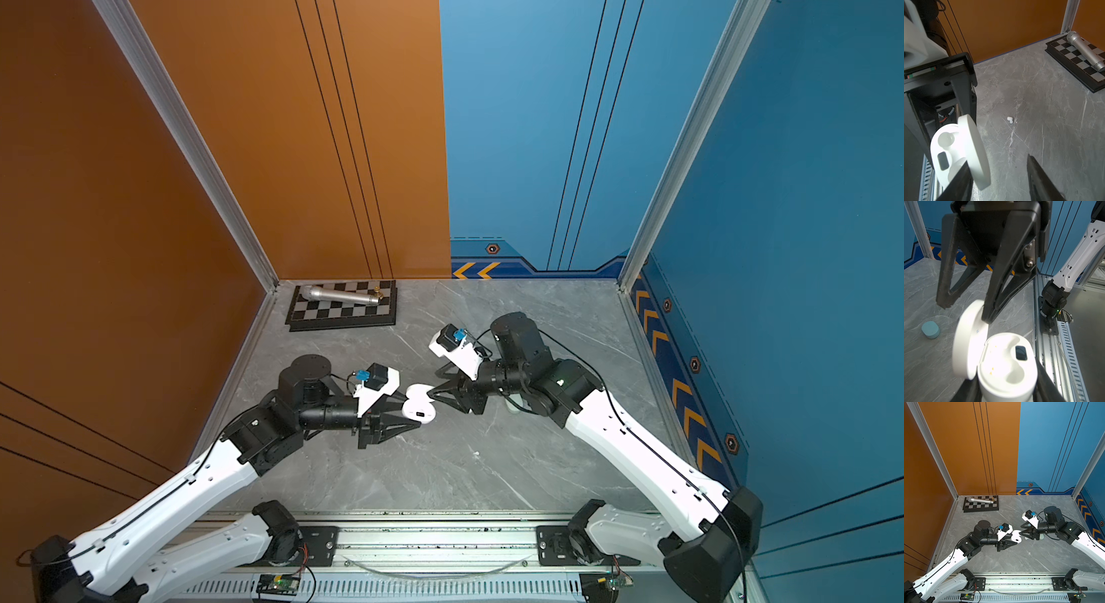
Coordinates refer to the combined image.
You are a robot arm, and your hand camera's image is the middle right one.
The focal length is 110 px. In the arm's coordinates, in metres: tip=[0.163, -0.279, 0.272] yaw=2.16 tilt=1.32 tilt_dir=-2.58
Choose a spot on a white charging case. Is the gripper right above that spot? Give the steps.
White charging case: pixel (1006, 368)
Spot straight below the gripper: (1007, 363)
Offset right in the picture ~ -0.003 m
Offset up in the picture ~ -0.011 m
Picture right, in the arm's axes = (cos(yaw), sin(yaw)) = (cos(2.16), sin(2.16)) = (-0.556, 0.831)
Picture up, in the arm's axes = (-sin(yaw), cos(yaw)) = (-0.831, -0.556)
Move = offset right * picture right + offset up * picture up = -0.003 * (-0.556, 0.831) + (-0.011) * (-0.831, -0.556) = (0.011, 0.004) m
Goal = tip + move = (0.163, -0.279) + (0.011, 0.004) = (0.174, -0.275) m
Distance to move = sqrt(0.011**2 + 0.004**2) = 0.012 m
Lined up (within 0.02 m)? 0.012 < 0.02, so yes
